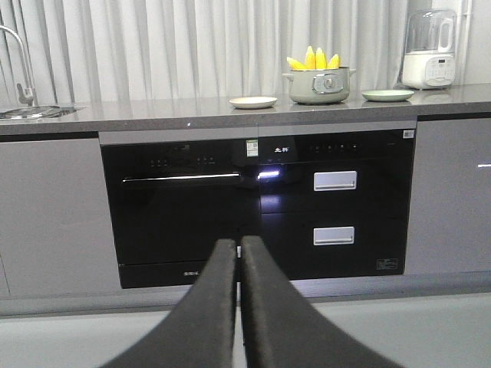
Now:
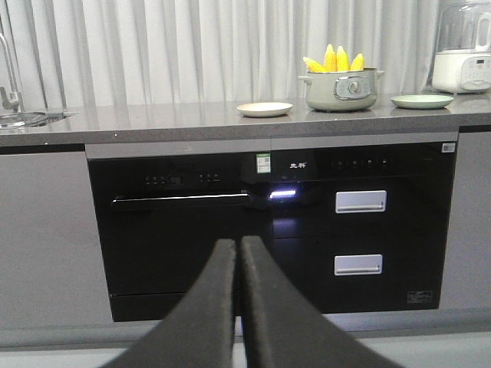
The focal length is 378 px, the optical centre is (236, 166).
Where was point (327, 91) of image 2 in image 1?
[306, 86]
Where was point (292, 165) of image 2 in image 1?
[277, 150]
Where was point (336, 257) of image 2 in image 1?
[315, 230]
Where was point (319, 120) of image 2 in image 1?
[299, 111]
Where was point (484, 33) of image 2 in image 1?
[445, 36]
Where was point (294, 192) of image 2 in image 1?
[278, 172]
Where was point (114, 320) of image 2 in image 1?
[122, 287]
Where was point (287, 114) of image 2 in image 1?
[272, 106]
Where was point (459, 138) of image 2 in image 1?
[417, 126]
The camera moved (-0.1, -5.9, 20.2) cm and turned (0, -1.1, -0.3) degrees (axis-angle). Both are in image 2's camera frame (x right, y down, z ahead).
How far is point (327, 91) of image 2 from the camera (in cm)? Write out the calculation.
Match in image 1: (306, 86)
Lens distortion: small
Without the rotation = (306, 86) rotated by (0, 1.1, 0.3) degrees = (314, 86)
Shift in x = 314 - 327 = -13 px
Pixels from centre = 314 - 236 = 78 px
Depth = (focal length * move right - pixels from centre * move ahead) / shift = (378 * (-0.1) - 78 * 20.2) / (-13) = (-37.8 - 1575.6) / (-13) = -1613.4 / (-13) = 124.1 cm
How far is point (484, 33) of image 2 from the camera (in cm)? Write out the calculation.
Match in image 1: (445, 36)
Lens distortion: small
Without the rotation = (445, 36) rotated by (0, 1.1, 0.3) degrees = (455, 36)
Shift in x = 455 - 484 = -29 px
Pixels from centre = 455 - 236 = 219 px
Depth = (focal length * move right - pixels from centre * move ahead) / shift = (378 * (-0.1) - 219 * 20.2) / (-29) = (-37.8 - 4423.8) / (-29) = -4461.6 / (-29) = 153.8 cm
